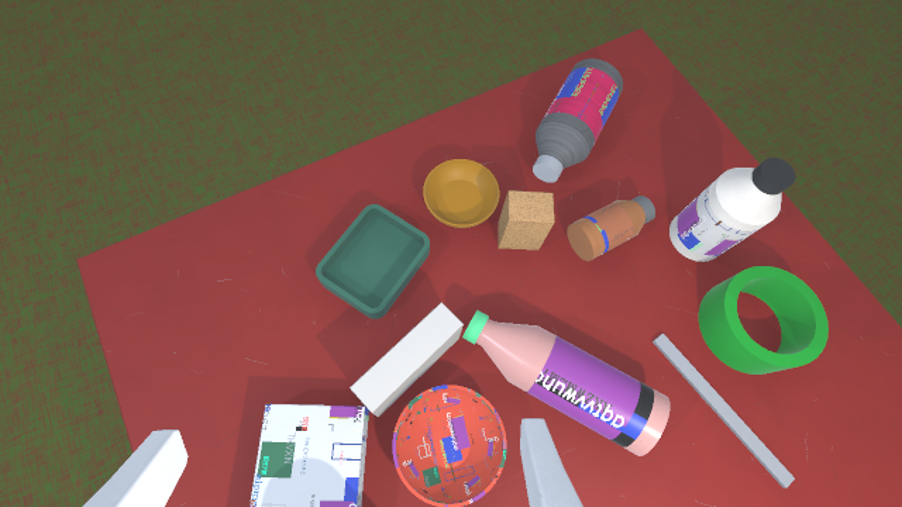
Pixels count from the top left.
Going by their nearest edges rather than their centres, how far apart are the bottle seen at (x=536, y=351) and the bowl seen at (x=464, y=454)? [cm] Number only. 2.7
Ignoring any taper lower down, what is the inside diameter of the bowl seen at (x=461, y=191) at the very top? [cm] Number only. 7.9
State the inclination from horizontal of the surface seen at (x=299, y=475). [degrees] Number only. 0
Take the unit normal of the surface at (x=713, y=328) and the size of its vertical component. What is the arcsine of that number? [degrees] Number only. 0
